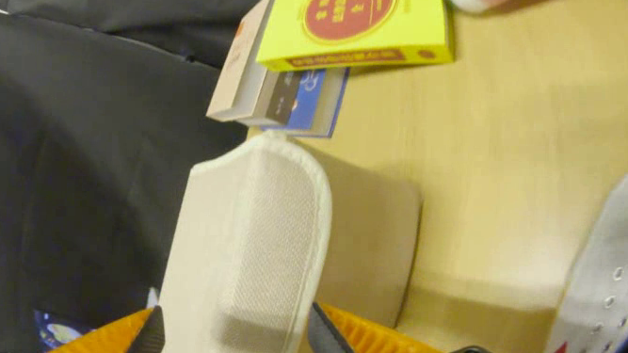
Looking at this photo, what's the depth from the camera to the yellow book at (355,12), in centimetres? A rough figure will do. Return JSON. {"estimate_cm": 31}
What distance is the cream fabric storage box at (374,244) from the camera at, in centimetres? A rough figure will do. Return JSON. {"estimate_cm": 21}
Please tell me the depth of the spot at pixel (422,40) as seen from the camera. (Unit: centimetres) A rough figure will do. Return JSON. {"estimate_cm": 26}
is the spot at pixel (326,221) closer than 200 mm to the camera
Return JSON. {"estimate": true}
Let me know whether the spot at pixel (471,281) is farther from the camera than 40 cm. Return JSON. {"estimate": false}
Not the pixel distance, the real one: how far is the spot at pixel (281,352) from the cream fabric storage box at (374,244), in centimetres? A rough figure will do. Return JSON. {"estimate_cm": 11}
